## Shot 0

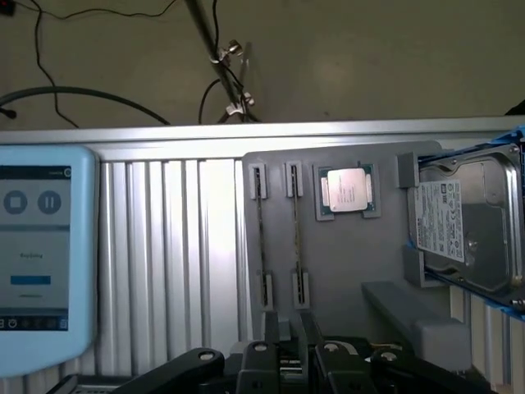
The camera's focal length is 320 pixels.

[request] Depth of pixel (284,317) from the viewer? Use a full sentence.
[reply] The camera sees pixel (284,317) at a depth of 33.5 centimeters.
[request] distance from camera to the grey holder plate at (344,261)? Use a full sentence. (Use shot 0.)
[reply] From the lens, the grey holder plate at (344,261) is about 33.5 centimeters away.
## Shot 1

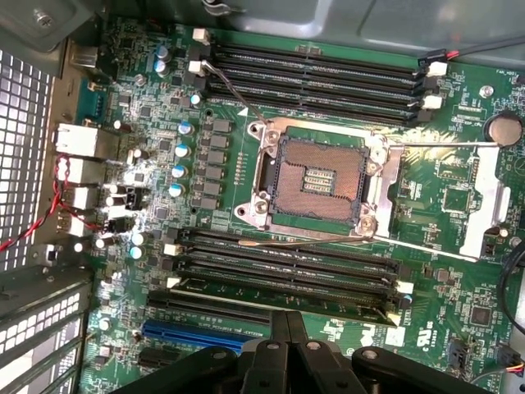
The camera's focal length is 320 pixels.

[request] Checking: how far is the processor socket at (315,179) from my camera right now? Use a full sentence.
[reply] The picture puts the processor socket at (315,179) at a depth of 21.4 centimeters.
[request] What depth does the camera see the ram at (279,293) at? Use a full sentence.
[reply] The distance between the camera and the ram at (279,293) comes out to 21.7 centimeters.
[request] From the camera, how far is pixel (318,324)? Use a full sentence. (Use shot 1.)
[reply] The distance between the lens and pixel (318,324) is 21.7 centimeters.
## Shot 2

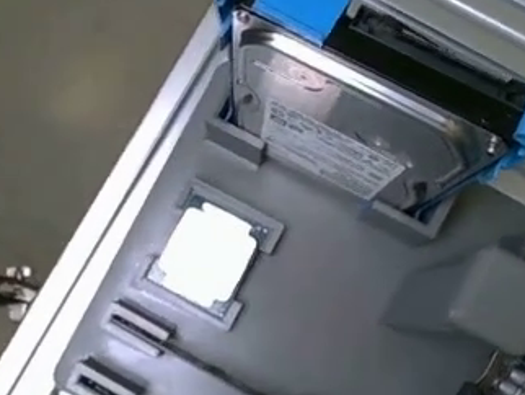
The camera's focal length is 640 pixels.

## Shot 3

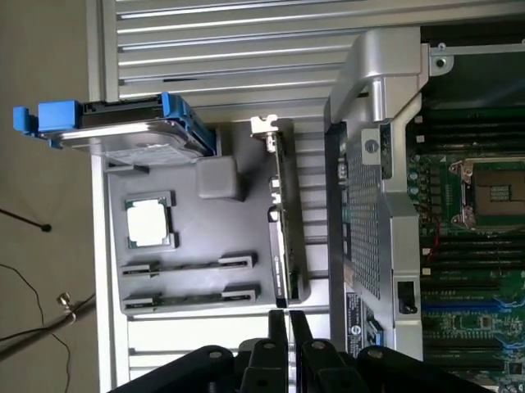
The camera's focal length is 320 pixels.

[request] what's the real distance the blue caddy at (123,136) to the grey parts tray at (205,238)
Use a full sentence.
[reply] The distance of the blue caddy at (123,136) from the grey parts tray at (205,238) is about 16.2 centimeters.
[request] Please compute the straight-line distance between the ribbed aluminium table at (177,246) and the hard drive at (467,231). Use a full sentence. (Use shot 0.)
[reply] Taking depth into account, the ribbed aluminium table at (177,246) and the hard drive at (467,231) are 26.8 centimeters apart.
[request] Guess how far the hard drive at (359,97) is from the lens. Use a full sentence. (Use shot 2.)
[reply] The distance between the lens and the hard drive at (359,97) is 22.3 centimeters.
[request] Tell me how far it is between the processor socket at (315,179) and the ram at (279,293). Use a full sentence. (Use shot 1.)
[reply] The straight-line distance between the processor socket at (315,179) and the ram at (279,293) is 8.0 centimeters.
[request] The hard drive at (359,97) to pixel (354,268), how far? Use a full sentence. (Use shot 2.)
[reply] The 3D distance between the hard drive at (359,97) and pixel (354,268) comes to 14.9 centimeters.
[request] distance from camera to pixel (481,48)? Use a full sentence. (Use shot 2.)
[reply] Seen from the camera, pixel (481,48) lies at a depth of 38.5 centimeters.
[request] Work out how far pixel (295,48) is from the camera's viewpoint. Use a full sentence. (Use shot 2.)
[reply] Pixel (295,48) is at a depth of 21.8 centimeters.
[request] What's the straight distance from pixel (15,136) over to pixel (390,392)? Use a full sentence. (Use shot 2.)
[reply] A straight line from pixel (15,136) to pixel (390,392) would be 109.2 centimeters long.
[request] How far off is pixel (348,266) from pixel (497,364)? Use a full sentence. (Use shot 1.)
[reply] Measured in 3D, the distance from pixel (497,364) to pixel (348,266) is 11.7 centimeters.
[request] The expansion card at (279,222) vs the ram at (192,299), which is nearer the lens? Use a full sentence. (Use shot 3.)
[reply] Out of the expansion card at (279,222) and the ram at (192,299), closest to the camera is the expansion card.
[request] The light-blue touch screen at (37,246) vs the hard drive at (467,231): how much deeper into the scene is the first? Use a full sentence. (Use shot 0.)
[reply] Relative to the hard drive at (467,231), the light-blue touch screen at (37,246) is further back by 9.1 centimeters.
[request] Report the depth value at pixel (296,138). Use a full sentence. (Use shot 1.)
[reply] The camera is separated from pixel (296,138) by 21.4 centimeters.
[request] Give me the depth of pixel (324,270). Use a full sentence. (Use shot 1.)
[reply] The picture puts pixel (324,270) at a depth of 21.5 centimeters.
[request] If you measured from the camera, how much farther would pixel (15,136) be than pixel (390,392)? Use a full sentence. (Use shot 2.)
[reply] Along the depth axis, pixel (15,136) lies beyond pixel (390,392) by 91.1 centimeters.
